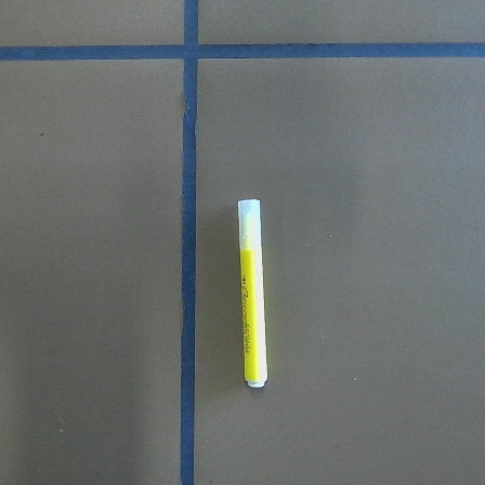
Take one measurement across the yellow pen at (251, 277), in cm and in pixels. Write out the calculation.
True size ≈ 13.1 cm
Edge pixels: (248, 200), (256, 386)
Size in pixels = √((256 − 248)² + (386 − 200)²) = 186 px
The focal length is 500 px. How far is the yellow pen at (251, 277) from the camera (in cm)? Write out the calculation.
Distance = focal length × true size ÷ size in pixels = 500 × 13.1 ÷ 186 = 35.2 cm
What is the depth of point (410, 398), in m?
0.36
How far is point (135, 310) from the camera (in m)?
0.37
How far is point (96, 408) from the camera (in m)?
0.37
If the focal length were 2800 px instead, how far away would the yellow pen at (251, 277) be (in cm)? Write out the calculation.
Distance = focal length × true size ÷ size in pixels = 2800 × 13.1 ÷ 186 = 197.2 cm
